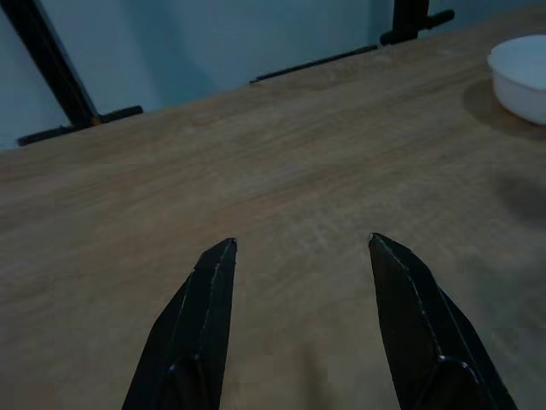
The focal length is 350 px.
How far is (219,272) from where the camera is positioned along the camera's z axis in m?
0.09

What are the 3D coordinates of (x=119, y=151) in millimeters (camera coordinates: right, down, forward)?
(-172, -56, 391)

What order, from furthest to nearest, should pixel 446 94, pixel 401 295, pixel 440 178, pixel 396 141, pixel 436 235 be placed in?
pixel 446 94 > pixel 396 141 > pixel 440 178 > pixel 436 235 > pixel 401 295

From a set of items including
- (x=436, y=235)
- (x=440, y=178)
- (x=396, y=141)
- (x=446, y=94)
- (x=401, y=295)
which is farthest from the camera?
(x=446, y=94)

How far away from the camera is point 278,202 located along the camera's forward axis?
0.978 feet

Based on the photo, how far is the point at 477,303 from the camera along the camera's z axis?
210 millimetres

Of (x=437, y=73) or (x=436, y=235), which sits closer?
(x=436, y=235)

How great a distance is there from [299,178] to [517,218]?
0.565 feet

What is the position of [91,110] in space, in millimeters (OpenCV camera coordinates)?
(-408, -204, 785)

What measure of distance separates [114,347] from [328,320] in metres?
0.13

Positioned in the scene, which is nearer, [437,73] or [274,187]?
[274,187]

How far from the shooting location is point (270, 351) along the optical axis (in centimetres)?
20.3

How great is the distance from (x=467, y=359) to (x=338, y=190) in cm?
24.2

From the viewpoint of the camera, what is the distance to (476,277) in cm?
22.4

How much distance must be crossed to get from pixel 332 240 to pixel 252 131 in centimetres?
18.1

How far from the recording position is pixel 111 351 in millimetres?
214

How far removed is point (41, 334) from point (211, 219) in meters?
0.14

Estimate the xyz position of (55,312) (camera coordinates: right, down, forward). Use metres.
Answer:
(-0.150, 0.076, 0.240)

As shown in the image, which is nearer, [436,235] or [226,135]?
[436,235]

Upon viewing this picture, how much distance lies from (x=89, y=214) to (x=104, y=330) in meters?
0.13

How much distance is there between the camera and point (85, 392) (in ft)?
0.65

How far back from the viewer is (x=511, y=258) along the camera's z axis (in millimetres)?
231

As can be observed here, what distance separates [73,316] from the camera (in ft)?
0.78
